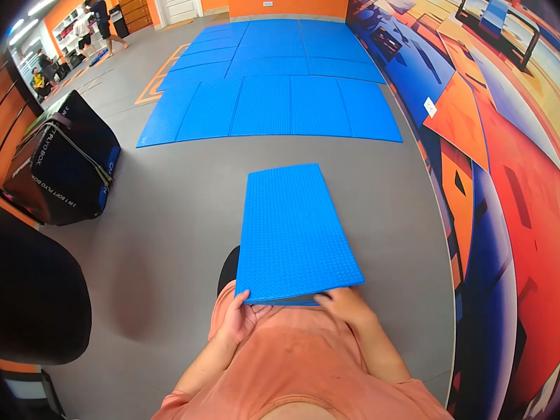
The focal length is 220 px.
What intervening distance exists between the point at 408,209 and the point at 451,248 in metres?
0.339

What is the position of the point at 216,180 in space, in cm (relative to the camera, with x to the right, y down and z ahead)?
(-32.6, -15.3, 107.4)

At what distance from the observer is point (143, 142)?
115.8 centimetres

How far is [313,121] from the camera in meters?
1.175

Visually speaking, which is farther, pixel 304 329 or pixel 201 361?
pixel 304 329

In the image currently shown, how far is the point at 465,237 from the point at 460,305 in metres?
0.342

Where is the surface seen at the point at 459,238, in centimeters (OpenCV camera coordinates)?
(85.3, 13.4, 75.2)

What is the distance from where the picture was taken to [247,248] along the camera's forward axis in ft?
2.105

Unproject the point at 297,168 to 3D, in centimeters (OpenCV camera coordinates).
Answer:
(7.9, -18.5, 95.1)

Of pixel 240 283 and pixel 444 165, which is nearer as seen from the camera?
pixel 240 283

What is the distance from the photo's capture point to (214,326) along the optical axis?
0.543 meters

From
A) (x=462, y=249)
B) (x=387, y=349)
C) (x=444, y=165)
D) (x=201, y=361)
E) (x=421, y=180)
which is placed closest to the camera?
(x=387, y=349)

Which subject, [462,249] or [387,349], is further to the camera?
[462,249]

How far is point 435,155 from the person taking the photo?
3.082 feet

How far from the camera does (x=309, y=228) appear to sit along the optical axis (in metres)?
0.689

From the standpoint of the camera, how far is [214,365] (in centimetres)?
37.0

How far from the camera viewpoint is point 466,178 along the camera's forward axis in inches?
27.58

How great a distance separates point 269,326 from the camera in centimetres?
46.5

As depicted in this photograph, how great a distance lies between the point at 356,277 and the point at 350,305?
84mm

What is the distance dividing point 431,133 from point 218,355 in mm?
1383

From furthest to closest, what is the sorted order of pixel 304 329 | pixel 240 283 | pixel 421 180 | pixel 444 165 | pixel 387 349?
pixel 421 180 > pixel 444 165 > pixel 240 283 > pixel 304 329 > pixel 387 349

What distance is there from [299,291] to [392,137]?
3.525 ft

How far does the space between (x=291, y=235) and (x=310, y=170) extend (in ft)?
1.216
